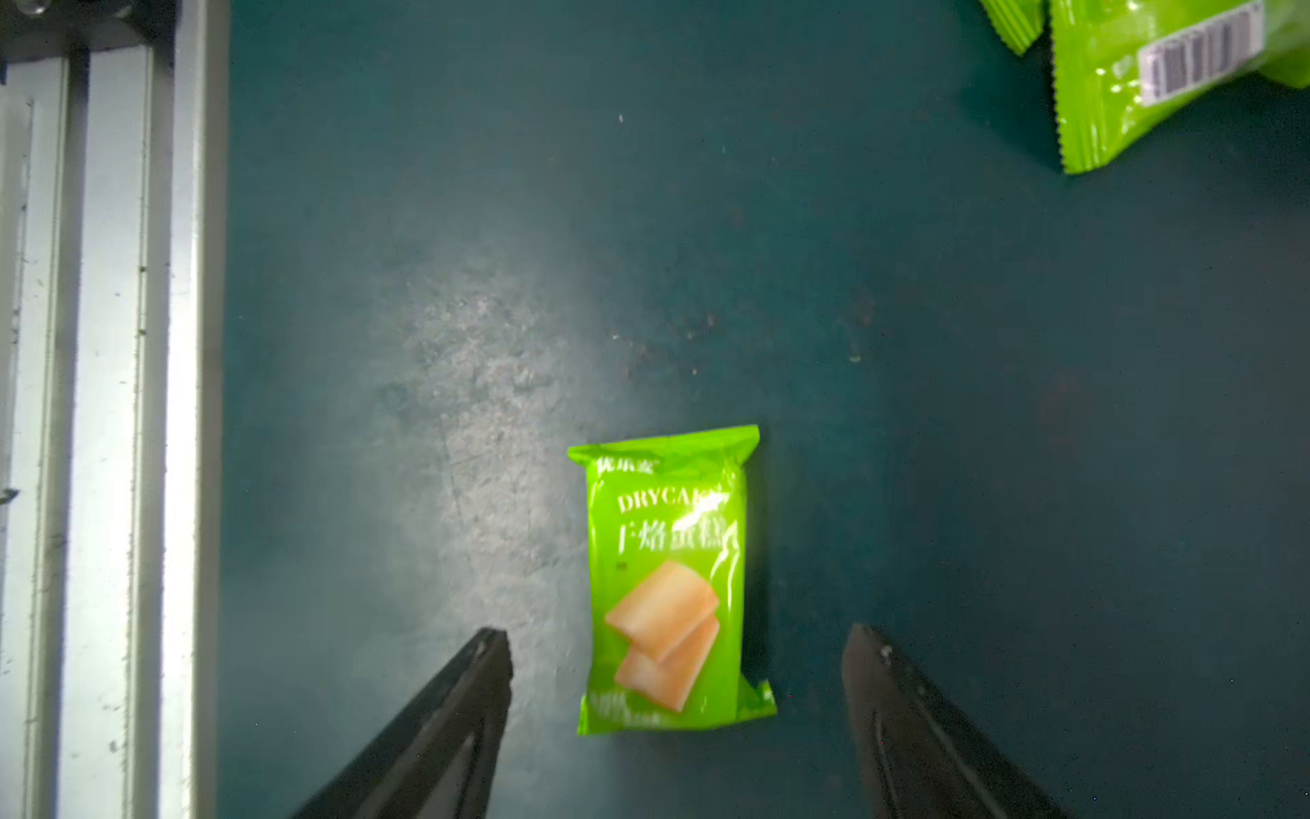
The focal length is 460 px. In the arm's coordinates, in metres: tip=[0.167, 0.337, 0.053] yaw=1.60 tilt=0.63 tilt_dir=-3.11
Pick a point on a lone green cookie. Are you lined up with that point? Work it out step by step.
Lone green cookie: at (671, 582)
Going straight down, the gripper lands at: (664, 631)
Error right in the picture ~ 0.002 m
Error up in the picture ~ 0.011 m
Picture right, in the arm's axes = (cos(yaw), sin(yaw)) = (cos(1.60), sin(1.60)) = (-0.029, 1.000)
Picture up, in the arm's axes = (-sin(yaw), cos(yaw)) = (-1.000, -0.029)
Move = error right * picture right + error up * picture up = 0.002 * (-0.029, 1.000) + 0.011 * (-1.000, -0.029) = (-0.011, 0.002) m
Target = tip + move = (0.167, 0.337) + (-0.011, 0.002) = (0.156, 0.339) m
Length of the move = sqrt((-0.011)**2 + 0.002**2) = 0.011 m
Lined up (within 0.02 m)? 0.011 < 0.02, so yes
